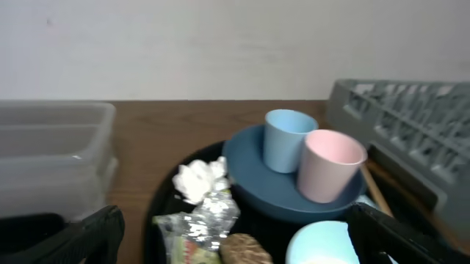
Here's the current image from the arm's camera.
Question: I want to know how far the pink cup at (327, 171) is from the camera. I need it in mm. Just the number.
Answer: 289

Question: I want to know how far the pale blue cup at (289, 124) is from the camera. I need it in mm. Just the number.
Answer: 386

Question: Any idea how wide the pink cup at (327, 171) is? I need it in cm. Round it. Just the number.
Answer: 7

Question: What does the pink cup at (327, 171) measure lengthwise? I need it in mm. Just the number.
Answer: 101

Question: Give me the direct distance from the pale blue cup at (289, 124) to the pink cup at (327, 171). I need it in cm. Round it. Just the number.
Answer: 12

